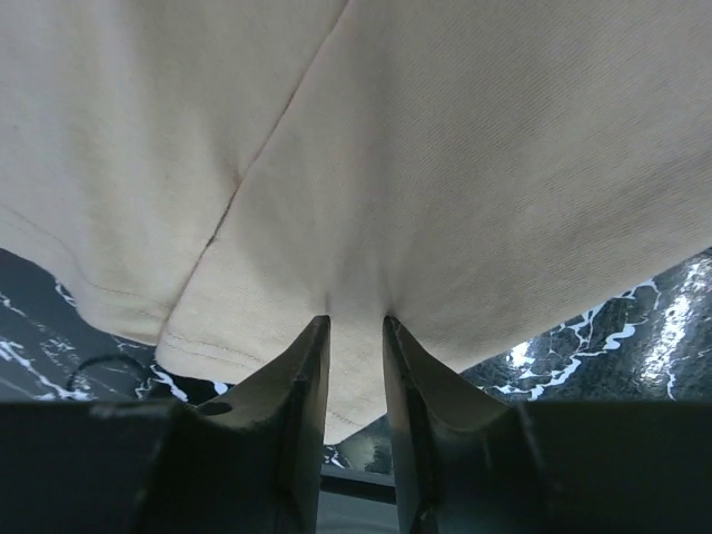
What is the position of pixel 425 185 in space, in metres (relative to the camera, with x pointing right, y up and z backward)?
(0.017, 0.023, -0.114)

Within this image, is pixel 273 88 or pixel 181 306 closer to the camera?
pixel 273 88

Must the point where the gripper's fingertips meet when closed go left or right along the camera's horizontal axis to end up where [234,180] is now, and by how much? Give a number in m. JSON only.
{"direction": "left", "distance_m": 0.035}

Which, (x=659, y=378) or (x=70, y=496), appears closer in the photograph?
(x=70, y=496)

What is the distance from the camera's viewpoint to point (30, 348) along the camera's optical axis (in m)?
0.24

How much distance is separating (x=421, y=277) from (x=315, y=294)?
0.04 m

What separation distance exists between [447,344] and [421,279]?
0.096ft

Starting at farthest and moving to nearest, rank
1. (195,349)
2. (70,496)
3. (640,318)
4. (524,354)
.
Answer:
(195,349) → (524,354) → (640,318) → (70,496)

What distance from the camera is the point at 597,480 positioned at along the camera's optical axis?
0.03 m

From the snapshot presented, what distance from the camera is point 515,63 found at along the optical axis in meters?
0.09

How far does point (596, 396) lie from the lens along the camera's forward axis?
0.522 feet

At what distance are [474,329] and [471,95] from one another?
0.07m

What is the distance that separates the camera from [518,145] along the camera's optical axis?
102mm

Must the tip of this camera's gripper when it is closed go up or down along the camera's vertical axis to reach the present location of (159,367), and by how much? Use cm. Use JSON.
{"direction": "down", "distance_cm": 3.0}

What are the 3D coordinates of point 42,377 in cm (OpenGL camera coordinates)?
(-20.0, -6.7, -27.1)

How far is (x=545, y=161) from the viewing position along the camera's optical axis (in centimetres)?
10.3

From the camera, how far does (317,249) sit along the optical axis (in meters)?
0.14

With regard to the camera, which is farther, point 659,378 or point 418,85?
point 659,378

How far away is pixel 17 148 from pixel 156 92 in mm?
60

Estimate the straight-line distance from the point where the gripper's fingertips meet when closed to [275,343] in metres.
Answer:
0.04

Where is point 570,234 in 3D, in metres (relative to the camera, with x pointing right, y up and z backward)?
(0.055, 0.010, -0.113)

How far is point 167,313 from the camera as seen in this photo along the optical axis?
0.17 metres

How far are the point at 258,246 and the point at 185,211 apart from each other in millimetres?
25

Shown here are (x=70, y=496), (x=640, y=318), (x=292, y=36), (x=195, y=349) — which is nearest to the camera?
(x=70, y=496)

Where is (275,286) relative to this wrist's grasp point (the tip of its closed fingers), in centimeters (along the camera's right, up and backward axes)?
(-2.8, 1.4, -0.1)

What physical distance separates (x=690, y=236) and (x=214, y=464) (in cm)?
11.8

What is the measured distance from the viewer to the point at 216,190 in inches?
5.09
